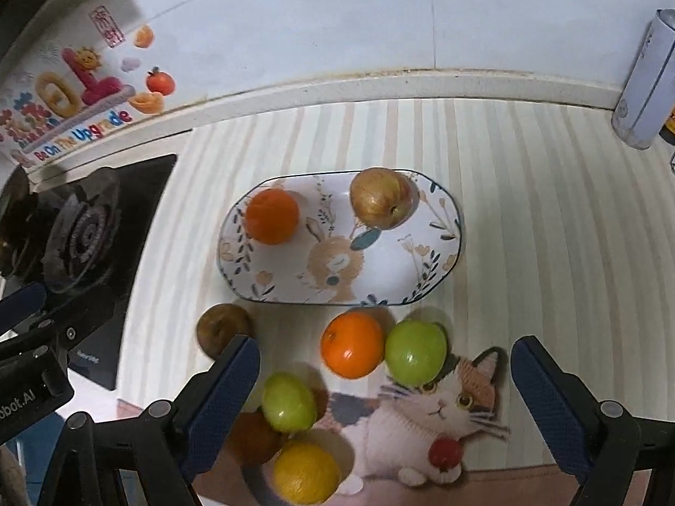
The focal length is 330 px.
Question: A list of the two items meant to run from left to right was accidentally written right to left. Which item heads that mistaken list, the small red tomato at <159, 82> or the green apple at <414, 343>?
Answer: the green apple

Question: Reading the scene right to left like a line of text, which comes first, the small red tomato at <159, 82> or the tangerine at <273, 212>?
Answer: the tangerine

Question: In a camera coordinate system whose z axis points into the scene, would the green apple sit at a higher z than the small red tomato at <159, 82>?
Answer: no

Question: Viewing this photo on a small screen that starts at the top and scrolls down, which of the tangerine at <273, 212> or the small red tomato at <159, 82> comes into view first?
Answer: the small red tomato

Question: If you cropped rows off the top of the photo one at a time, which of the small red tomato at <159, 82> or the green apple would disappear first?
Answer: the small red tomato

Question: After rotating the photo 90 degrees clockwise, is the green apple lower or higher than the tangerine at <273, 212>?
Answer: lower

